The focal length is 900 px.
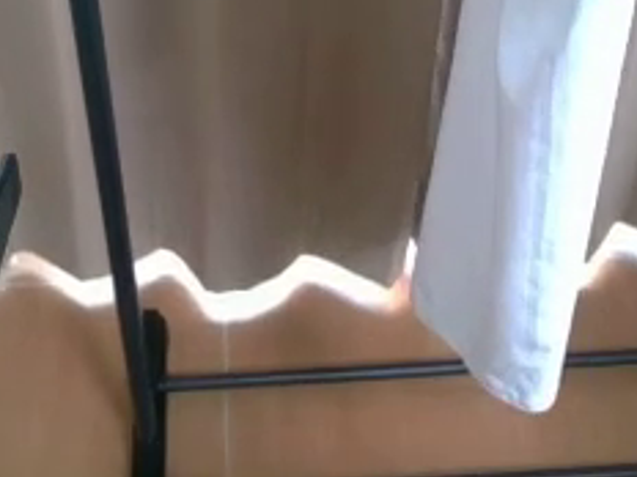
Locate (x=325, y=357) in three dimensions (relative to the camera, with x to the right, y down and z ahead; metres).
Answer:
(0.007, 0.155, 1.176)

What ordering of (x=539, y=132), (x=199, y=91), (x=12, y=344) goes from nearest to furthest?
(x=539, y=132) < (x=199, y=91) < (x=12, y=344)

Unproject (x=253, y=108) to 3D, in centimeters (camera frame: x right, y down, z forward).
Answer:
(-7.8, -15.6, 105.2)

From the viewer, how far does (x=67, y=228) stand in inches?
46.43

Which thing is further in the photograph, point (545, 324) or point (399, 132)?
point (399, 132)

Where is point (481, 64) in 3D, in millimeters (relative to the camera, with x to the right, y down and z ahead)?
(104, -113, 577)

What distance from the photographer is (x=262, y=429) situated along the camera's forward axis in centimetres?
108.0

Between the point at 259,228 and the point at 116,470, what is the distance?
356mm

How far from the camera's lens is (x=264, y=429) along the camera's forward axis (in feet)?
3.545

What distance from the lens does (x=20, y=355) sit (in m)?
1.178

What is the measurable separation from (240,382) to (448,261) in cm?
49.6

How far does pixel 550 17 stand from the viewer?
1.616 ft

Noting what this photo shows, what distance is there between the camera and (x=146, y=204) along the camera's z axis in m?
1.190

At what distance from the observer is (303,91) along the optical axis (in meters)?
1.065

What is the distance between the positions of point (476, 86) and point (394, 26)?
0.434 m

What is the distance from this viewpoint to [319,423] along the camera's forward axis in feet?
3.576

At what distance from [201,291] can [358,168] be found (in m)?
0.285

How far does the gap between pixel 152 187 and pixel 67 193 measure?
0.110 metres

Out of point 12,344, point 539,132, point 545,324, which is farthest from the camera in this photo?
point 12,344

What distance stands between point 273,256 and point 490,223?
62.6 centimetres

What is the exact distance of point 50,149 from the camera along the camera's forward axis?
42.72 inches

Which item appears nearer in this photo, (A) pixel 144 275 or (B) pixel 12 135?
(B) pixel 12 135
